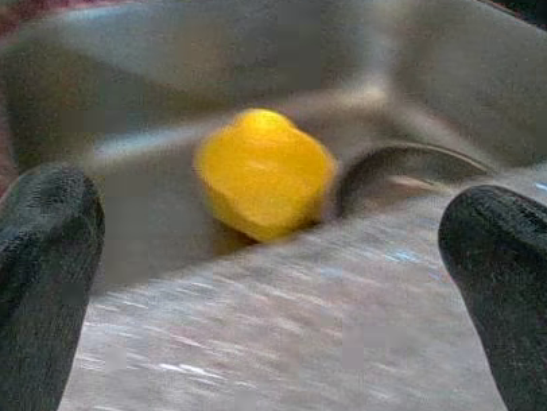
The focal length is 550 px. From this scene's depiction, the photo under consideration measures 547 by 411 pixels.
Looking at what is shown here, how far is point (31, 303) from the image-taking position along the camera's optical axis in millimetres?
70

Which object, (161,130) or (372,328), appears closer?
(372,328)

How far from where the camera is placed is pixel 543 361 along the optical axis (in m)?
0.08

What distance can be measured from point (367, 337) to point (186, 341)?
0.05 m

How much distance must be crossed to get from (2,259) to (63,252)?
1.2 cm

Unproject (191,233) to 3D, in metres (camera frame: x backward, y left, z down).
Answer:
(-0.425, 0.064, 0.022)

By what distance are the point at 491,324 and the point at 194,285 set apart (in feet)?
0.33

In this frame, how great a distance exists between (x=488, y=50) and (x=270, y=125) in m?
0.20

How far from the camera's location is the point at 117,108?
463 mm

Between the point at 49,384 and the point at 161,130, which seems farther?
the point at 161,130

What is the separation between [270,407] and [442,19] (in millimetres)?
447

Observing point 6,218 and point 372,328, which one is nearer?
point 6,218

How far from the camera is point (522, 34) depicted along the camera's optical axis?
441 millimetres

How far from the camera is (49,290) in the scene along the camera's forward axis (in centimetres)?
7.5

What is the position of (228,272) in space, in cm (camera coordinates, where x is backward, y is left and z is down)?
(-17.5, 1.4, 2.2)

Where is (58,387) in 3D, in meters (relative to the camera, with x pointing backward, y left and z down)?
(-0.081, 0.032, 0.027)

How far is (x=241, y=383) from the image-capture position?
0.484ft

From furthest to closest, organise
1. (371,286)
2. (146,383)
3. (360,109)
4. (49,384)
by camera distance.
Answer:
(360,109) > (371,286) > (146,383) > (49,384)

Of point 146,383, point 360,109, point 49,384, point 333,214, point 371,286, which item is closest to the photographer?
point 49,384

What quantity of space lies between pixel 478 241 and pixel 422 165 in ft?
1.27

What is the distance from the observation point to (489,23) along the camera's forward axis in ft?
1.52

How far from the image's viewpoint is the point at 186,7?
1.449 ft

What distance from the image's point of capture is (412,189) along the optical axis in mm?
460
